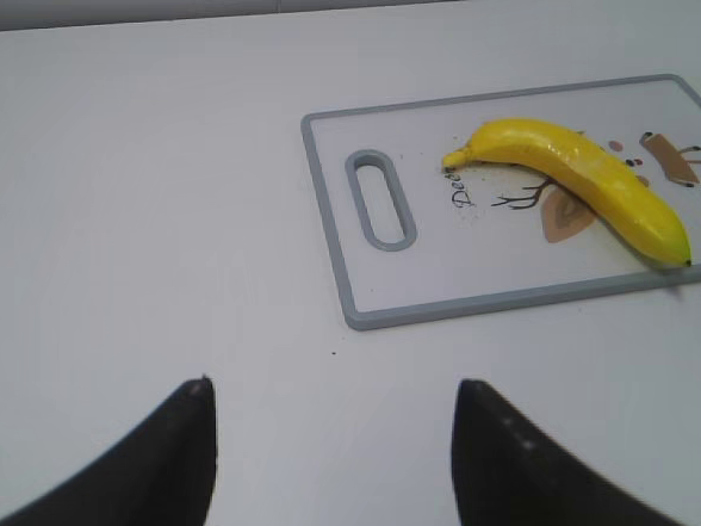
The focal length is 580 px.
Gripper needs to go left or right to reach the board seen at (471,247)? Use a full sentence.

Compared with the jaws, the board seen at (471,247) is off to the right.

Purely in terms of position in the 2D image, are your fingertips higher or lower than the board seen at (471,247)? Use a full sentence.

In the 2D image, the fingertips appear lower than the board seen at (471,247).

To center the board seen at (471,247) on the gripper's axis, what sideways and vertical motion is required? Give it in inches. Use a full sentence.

To center the board seen at (471,247) on the tool axis, the gripper moves 4.1 in right and 2.5 in down.

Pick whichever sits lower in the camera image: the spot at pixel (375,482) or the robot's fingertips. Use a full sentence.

The spot at pixel (375,482) is lower in the camera image.

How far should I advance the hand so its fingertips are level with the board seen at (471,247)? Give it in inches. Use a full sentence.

For the fingertips to be even with the board seen at (471,247), the arm must advance 12.1 in.

